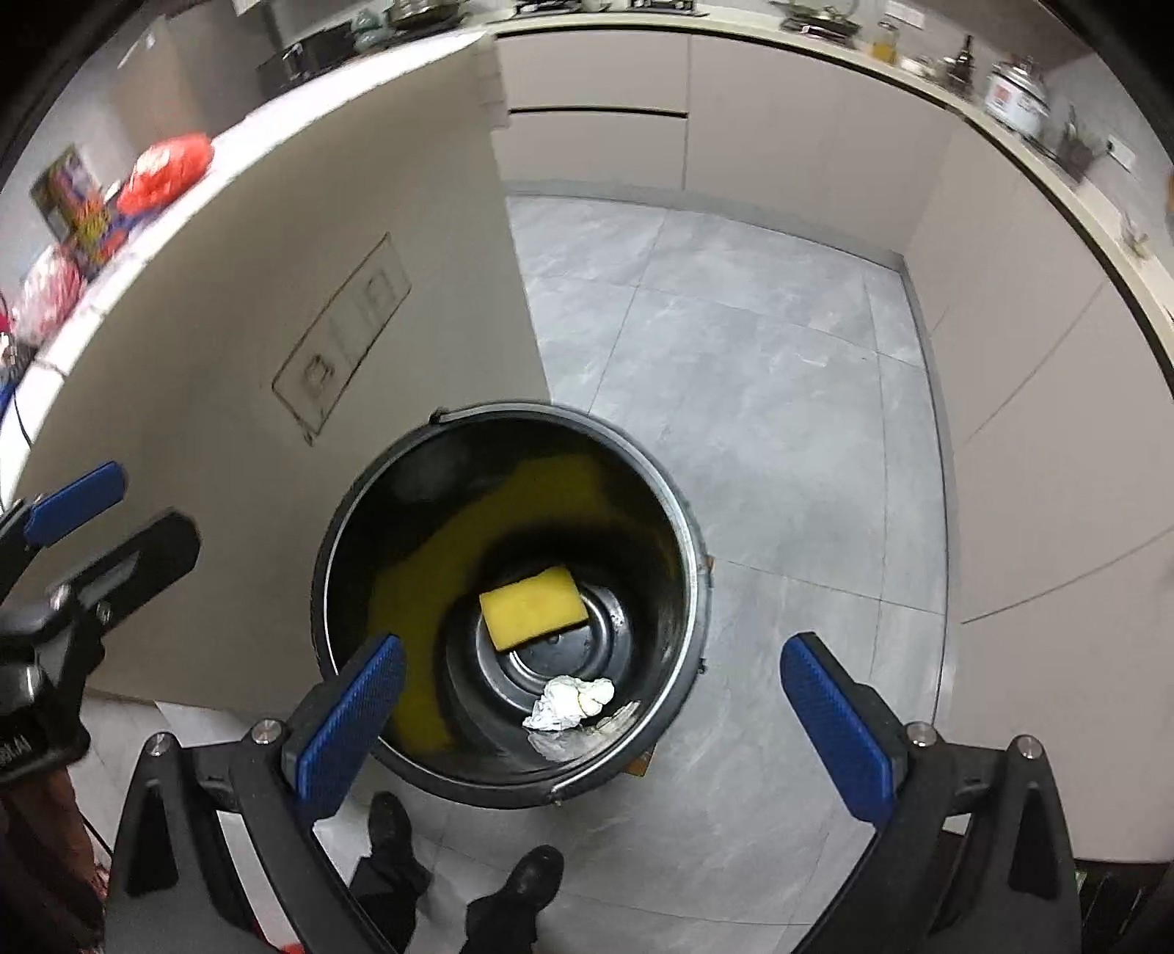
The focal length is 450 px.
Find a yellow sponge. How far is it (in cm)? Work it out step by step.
Location: (540, 604)
Edges: (486, 625), (578, 590)
Size in the image = √((578 − 486)² + (625 − 590)²) = 98 px
Real size ≈ 10.2 cm
Distance = focal length × real size ÷ size in the image = 450 × 10.2 ÷ 98 = 46.8 cm
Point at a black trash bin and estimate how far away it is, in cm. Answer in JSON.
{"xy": [491, 494], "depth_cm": 35.9}
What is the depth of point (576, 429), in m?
0.275
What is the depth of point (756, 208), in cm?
131.0
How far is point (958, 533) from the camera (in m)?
0.816
